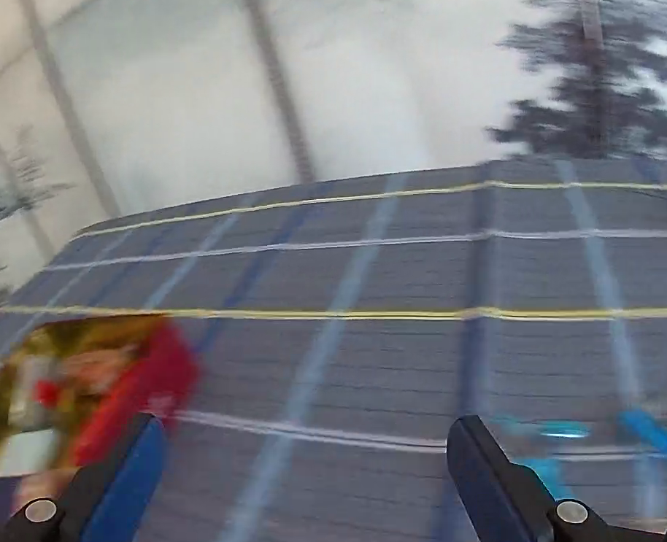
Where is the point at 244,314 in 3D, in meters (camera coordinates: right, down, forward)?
(-0.076, 0.037, 0.379)

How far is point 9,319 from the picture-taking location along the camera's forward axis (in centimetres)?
51.0

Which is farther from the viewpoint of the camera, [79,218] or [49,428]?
[79,218]

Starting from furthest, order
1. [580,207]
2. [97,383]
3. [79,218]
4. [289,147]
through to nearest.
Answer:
[79,218], [289,147], [580,207], [97,383]

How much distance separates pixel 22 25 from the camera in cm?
72.1

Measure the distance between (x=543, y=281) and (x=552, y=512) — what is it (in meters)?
0.279

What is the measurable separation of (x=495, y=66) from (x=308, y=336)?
497 mm

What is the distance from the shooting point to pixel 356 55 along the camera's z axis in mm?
632

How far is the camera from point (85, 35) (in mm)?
705

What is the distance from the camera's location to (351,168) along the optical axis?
2.457 ft

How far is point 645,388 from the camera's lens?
211 millimetres

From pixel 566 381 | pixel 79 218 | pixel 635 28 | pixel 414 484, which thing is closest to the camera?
pixel 414 484

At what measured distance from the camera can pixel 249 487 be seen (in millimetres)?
228

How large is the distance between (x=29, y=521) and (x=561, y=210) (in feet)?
1.477

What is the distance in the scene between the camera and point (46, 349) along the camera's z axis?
1.181 feet

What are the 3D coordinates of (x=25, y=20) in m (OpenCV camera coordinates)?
(-0.670, -0.577, 0.710)

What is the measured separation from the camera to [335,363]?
300mm

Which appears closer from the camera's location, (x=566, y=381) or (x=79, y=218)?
(x=566, y=381)

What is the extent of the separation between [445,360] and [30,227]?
4.601 feet

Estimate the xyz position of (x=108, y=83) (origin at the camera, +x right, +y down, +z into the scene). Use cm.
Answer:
(-44.2, -38.4, 76.3)

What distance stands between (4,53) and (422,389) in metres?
1.169

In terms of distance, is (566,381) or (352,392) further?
(352,392)

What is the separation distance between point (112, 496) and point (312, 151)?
2.370 ft
